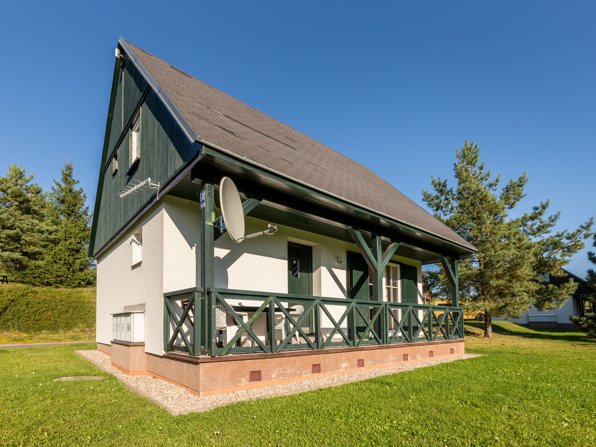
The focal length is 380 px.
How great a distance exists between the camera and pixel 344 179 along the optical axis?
339 inches

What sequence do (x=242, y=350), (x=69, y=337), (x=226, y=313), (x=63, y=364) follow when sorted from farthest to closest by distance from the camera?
(x=69, y=337)
(x=63, y=364)
(x=226, y=313)
(x=242, y=350)

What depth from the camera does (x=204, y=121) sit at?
18.7ft

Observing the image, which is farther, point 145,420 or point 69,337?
point 69,337

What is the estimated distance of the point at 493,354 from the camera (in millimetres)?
9398

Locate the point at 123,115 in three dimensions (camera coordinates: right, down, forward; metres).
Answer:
(-4.29, -2.66, 9.32)

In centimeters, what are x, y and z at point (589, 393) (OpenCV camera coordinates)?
(361, 211, 470)

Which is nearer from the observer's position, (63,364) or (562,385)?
(562,385)

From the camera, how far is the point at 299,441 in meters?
3.01

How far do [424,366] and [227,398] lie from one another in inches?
171

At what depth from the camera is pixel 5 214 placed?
939 inches

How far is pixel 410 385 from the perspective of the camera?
506 cm

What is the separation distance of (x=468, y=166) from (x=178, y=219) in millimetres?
15598

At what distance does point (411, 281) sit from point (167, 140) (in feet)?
27.5

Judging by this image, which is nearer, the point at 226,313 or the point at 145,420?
the point at 145,420

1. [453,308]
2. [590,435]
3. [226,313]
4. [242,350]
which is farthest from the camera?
[453,308]

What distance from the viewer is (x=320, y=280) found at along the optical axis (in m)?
8.77

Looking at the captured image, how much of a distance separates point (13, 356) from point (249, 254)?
6.41m

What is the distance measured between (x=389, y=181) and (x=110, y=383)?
1129 cm

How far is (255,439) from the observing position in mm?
3055

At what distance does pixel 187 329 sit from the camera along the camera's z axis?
604cm

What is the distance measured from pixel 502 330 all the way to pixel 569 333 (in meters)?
3.18

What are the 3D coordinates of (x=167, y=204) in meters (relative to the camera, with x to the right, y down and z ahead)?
(-2.17, -0.32, 6.29)
